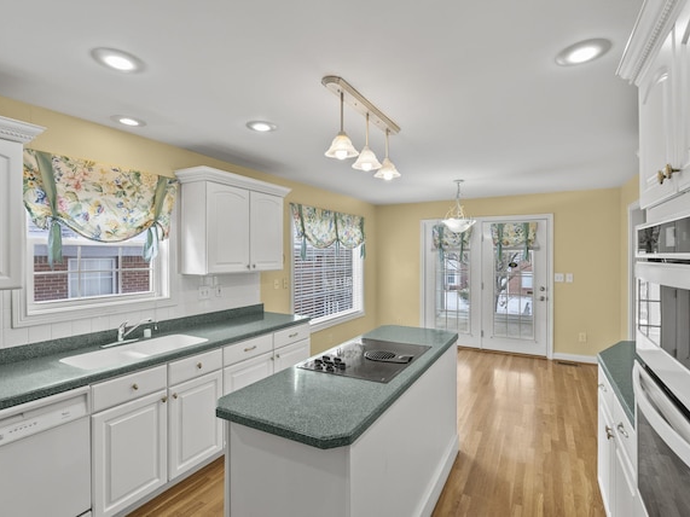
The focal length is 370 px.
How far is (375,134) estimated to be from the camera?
2.69m

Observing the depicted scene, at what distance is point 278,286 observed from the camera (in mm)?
4113

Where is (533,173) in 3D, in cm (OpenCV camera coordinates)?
(201, -91, 381)

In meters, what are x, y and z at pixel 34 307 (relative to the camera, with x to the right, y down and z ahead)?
(-1.86, 0.29, 2.30)

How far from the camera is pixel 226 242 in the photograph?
123 inches

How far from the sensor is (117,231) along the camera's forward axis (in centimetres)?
264

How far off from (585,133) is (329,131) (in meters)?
1.85

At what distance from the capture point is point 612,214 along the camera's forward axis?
4541 mm

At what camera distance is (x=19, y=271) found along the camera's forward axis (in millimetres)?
1957

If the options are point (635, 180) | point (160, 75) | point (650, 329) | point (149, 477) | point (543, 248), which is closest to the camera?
point (650, 329)

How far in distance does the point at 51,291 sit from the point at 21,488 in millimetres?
1145

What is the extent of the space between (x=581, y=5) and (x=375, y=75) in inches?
34.8

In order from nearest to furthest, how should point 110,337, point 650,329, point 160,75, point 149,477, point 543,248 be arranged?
point 650,329, point 160,75, point 149,477, point 110,337, point 543,248

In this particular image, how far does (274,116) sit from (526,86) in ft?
4.88

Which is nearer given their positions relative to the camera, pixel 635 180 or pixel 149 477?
pixel 149 477

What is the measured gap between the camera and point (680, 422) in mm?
839

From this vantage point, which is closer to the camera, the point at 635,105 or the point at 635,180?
the point at 635,105

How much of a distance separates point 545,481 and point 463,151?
2491 mm

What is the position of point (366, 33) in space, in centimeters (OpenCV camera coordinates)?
(9, -91, 148)

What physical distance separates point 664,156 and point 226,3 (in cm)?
151

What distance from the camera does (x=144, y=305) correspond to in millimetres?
2817

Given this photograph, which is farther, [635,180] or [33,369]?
[635,180]

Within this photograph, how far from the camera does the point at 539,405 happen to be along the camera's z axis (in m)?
3.52
